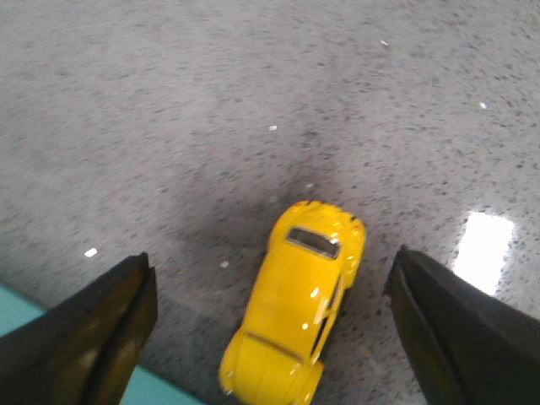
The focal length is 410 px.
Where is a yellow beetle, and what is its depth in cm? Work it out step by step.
Position in the image: (272, 366)
Edge pixels: (252, 290), (334, 321)
Size in pixels = sqrt((334 - 252)^2 + (321 - 290)^2) = 88 px
True size: about 4.1 cm
Depth = focal length * true size / size in pixels = 410 * 4.1 / 88 = 19.1 cm
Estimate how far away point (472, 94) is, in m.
0.222
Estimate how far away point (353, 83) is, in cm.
23.8
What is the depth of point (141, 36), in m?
0.278
